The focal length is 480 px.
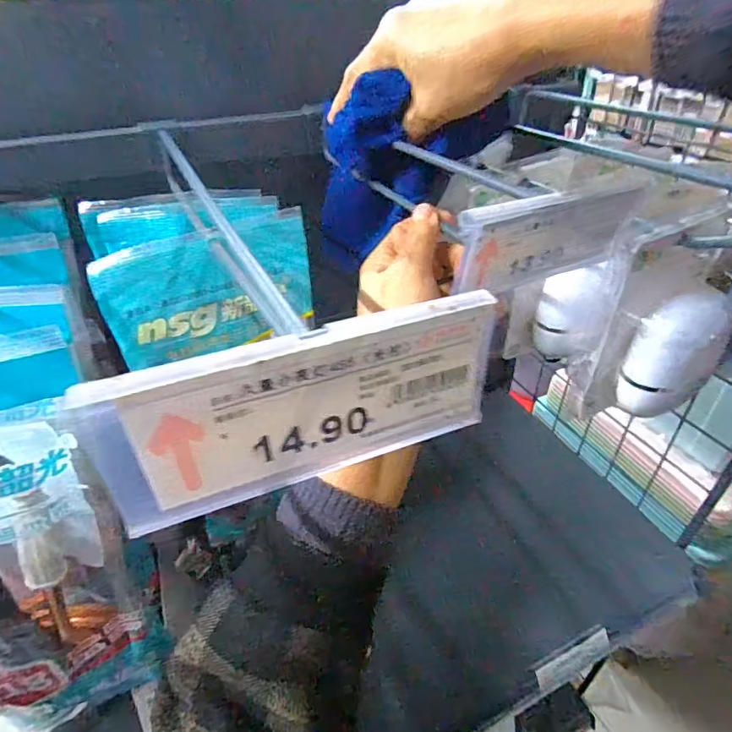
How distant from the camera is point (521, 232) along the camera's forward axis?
20.1cm

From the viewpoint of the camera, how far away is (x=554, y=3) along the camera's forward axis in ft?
0.721

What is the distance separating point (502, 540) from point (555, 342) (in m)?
0.362

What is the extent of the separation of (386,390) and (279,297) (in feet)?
0.614

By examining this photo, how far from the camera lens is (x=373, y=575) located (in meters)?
0.258

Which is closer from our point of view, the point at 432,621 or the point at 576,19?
the point at 576,19

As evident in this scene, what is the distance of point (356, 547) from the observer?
0.832 ft

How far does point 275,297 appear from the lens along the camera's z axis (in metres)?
0.299

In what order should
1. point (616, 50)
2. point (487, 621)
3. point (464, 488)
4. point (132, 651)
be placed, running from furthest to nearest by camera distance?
1. point (464, 488)
2. point (487, 621)
3. point (132, 651)
4. point (616, 50)

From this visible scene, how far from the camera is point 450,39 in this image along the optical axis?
0.845 ft

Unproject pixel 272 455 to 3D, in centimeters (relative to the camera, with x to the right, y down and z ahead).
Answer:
(-2.4, 2.3, 12.6)

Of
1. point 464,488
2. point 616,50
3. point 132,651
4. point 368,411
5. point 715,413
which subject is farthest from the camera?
point 464,488

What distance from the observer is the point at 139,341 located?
27.2 centimetres

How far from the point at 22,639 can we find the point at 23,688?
0.039m

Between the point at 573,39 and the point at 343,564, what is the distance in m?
0.275

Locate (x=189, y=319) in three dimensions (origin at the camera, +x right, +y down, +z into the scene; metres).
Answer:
(-0.103, -0.027, 0.280)

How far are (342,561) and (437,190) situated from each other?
253mm

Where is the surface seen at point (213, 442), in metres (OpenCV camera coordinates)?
(-0.037, 0.018, 0.116)

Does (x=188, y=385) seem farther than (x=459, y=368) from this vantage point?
No

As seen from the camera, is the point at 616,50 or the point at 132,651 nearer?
the point at 616,50

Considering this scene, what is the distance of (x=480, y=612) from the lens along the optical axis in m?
0.557

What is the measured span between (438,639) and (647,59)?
0.537 metres

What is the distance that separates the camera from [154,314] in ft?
0.890
